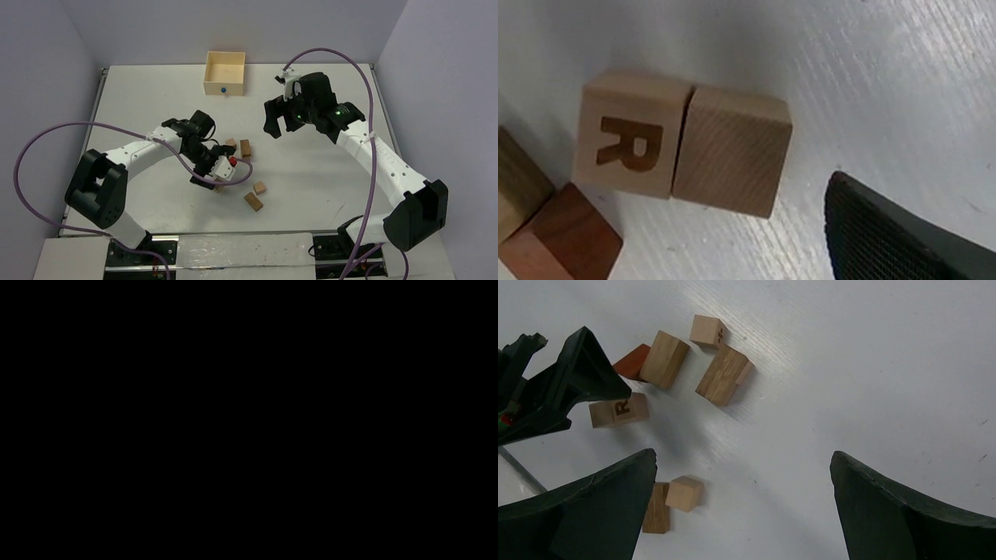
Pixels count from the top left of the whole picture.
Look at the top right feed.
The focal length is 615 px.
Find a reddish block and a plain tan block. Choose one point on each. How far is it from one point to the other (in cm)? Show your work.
Reddish block: pixel (563, 243), depth ≈ 18.4 cm
Plain tan block: pixel (732, 149), depth ≈ 17.5 cm
Difference in the image plane ≈ 5.7 cm
Depth difference = 18.4 - 17.5 = 0.9 cm
Total distance = sqrt(difference in the image plane^2 + depth difference^2) = sqrt(5.7^2 + 0.9^2) = 5.8 cm
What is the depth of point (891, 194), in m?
0.202
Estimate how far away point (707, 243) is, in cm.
21.4
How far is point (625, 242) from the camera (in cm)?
21.8
